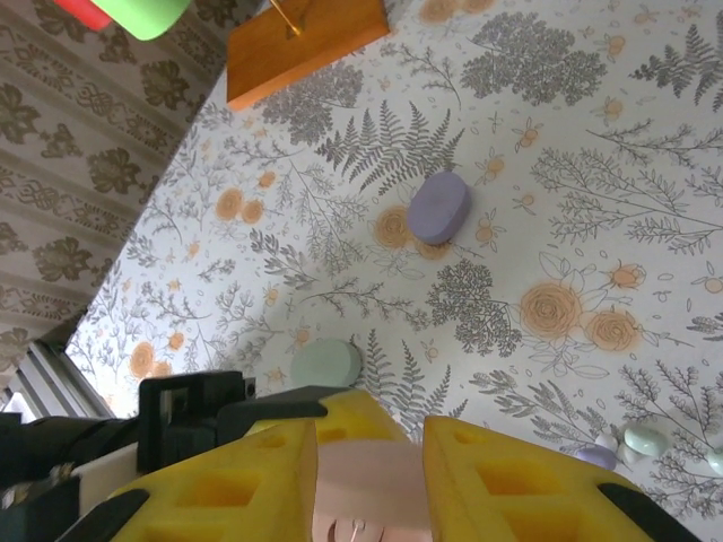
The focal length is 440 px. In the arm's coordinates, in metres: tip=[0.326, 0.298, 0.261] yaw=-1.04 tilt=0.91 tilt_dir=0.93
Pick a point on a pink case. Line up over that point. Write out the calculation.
Pink case: pixel (372, 497)
Spot straight below the gripper: (533, 439)
Offset right in the picture: about -0.010 m
Offset up in the picture: about -0.013 m
Picture right, in the arm's axes = (cos(yaw), sin(yaw)) = (cos(-1.04), sin(-1.04)) = (0.506, -0.862)
Picture up, in the arm's axes = (-sin(yaw), cos(yaw)) = (0.862, 0.506)
Move = offset right * picture right + offset up * picture up = -0.010 * (0.506, -0.862) + (-0.013) * (0.862, 0.506) = (-0.016, 0.002) m
Target = tip + move = (0.326, 0.298) + (-0.016, 0.002) = (0.310, 0.300) m
Distance to move = sqrt((-0.016)^2 + 0.002^2) = 0.016 m
Lined up before moving (within 0.02 m)? 0.016 < 0.02, so yes
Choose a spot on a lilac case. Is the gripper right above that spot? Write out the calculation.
Lilac case: pixel (440, 208)
Spot straight below the gripper: (533, 439)
Offset right in the picture: about -0.041 m
Offset up in the picture: about 0.174 m
Picture right, in the arm's axes = (cos(yaw), sin(yaw)) = (cos(-1.04), sin(-1.04)) = (0.506, -0.862)
Picture up, in the arm's axes = (-sin(yaw), cos(yaw)) = (0.862, 0.506)
Move = offset right * picture right + offset up * picture up = -0.041 * (0.506, -0.862) + 0.174 * (0.862, 0.506) = (0.129, 0.123) m
Target = tip + move = (0.326, 0.298) + (0.129, 0.123) = (0.455, 0.421) m
Distance to move = sqrt(0.129^2 + 0.123^2) = 0.178 m
Lined up (within 0.02 m)? 0.178 >= 0.02, so no
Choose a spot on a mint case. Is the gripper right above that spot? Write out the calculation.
Mint case: pixel (325, 364)
Spot straight below the gripper: (533, 439)
Offset right in the picture: about -0.148 m
Offset up in the picture: about 0.062 m
Picture right, in the arm's axes = (cos(yaw), sin(yaw)) = (cos(-1.04), sin(-1.04)) = (0.506, -0.862)
Picture up, in the arm's axes = (-sin(yaw), cos(yaw)) = (0.862, 0.506)
Move = offset right * picture right + offset up * picture up = -0.148 * (0.506, -0.862) + 0.062 * (0.862, 0.506) = (-0.021, 0.159) m
Target = tip + move = (0.326, 0.298) + (-0.021, 0.159) = (0.305, 0.457) m
Distance to move = sqrt((-0.021)^2 + 0.159^2) = 0.160 m
Lined up (within 0.02 m)? 0.160 >= 0.02, so no
